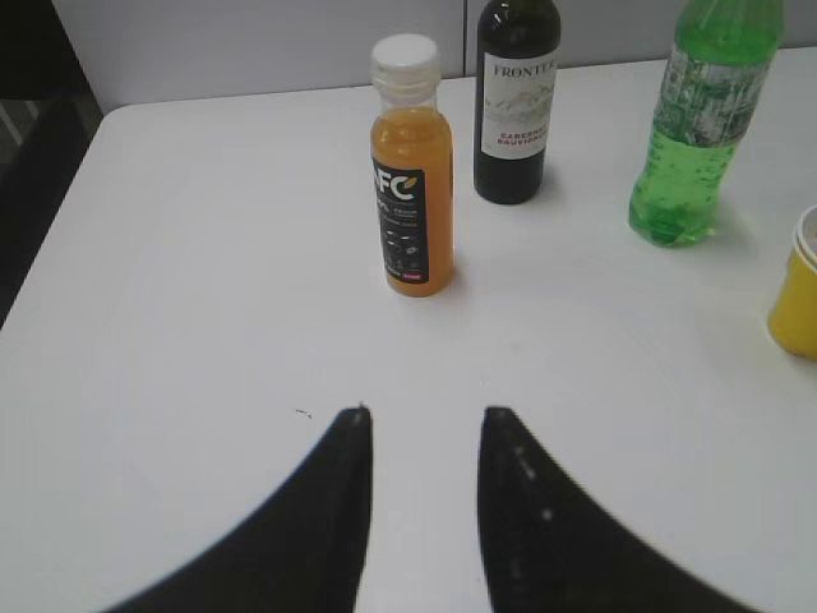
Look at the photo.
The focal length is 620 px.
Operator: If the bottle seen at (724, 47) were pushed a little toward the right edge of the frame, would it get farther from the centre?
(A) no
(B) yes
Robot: B
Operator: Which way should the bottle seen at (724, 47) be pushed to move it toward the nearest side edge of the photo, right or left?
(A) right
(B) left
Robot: A
